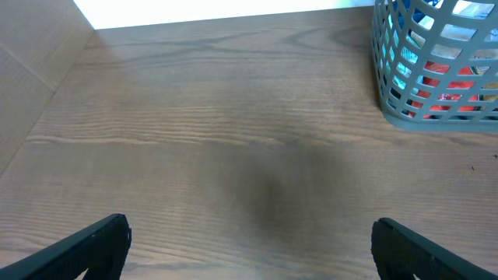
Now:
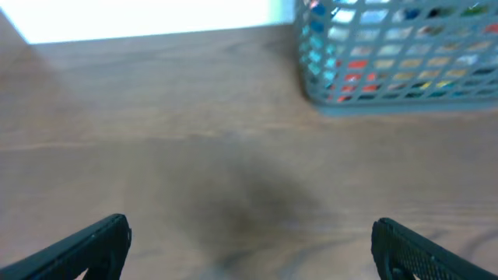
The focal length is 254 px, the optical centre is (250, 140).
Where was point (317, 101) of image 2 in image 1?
[393, 113]
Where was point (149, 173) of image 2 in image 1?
[208, 181]
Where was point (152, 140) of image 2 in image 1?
[211, 144]
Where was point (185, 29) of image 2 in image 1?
[243, 13]
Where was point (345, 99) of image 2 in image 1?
[431, 118]
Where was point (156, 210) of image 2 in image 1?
[215, 221]
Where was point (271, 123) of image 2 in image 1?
[336, 134]
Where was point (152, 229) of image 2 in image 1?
[212, 241]
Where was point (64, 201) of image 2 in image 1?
[131, 201]
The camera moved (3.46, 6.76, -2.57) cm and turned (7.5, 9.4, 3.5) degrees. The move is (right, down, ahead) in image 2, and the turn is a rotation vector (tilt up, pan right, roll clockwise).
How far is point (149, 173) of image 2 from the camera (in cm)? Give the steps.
Match in image 1: (208, 181)
Lens distortion: small
Corrected for the turn = (208, 181) rotated by (-7.5, -9.4, -3.5) degrees = (165, 223)
Disparity in y = 223 - 173 = 50 px
Pixels from centre = 223 - 140 = 83 px
Depth = (focal length * move down - pixels from centre * move ahead) / disparity = (254 * 6.76 - 83 * (-2.57)) / 50 = (1717.04 - (-213.31)) / 50 = 1930.35 / 50 = 38.6 cm
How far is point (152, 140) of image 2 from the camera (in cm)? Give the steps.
Match in image 1: (211, 144)
Lens distortion: small
Corrected for the turn = (211, 144) rotated by (-7.5, -9.4, -3.5) degrees = (167, 182)
Disparity in y = 182 - 140 = 42 px
Pixels from centre = 182 - 140 = 42 px
Depth = (focal length * move down - pixels from centre * move ahead) / disparity = (254 * 6.76 - 42 * (-2.57)) / 42 = (1717.04 - (-107.94)) / 42 = 1824.98 / 42 = 43.5 cm
